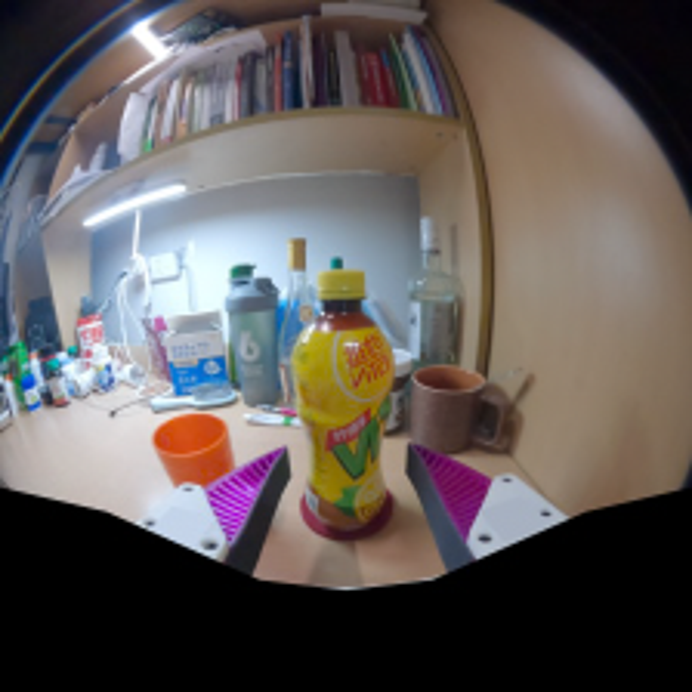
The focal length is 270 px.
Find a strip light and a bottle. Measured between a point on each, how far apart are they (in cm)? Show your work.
Strip light: pixel (171, 189), depth ≈ 36.2 cm
Bottle: pixel (341, 362), depth ≈ 13.8 cm
Offset in the image plane ≈ 44.8 cm
Depth offset = 36.2 − 13.8 = 22.4 cm
Total distance = √(offset in the image plane² + depth offset²) = √(44.8² + 22.4²) = 50.1 cm
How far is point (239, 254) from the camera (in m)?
0.660
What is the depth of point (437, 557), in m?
0.163
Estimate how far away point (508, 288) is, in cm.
29.8
